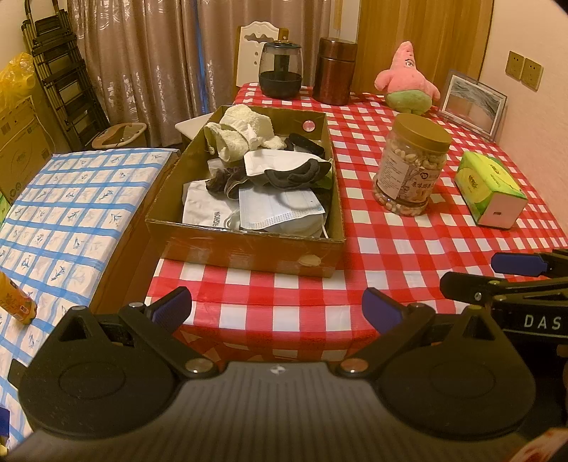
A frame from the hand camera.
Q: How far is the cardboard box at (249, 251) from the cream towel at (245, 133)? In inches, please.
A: approximately 7.7 in
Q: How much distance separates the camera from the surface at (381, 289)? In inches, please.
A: approximately 11.5 in
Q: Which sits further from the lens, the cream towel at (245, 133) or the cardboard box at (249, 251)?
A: the cream towel
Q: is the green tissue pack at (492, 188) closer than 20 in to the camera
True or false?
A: true
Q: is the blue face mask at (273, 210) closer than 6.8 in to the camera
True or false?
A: false
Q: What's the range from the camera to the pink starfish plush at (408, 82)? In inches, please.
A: approximately 24.4 in
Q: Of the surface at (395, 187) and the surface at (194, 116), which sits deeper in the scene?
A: the surface at (194, 116)
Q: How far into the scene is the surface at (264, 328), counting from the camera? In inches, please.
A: approximately 10.1 in
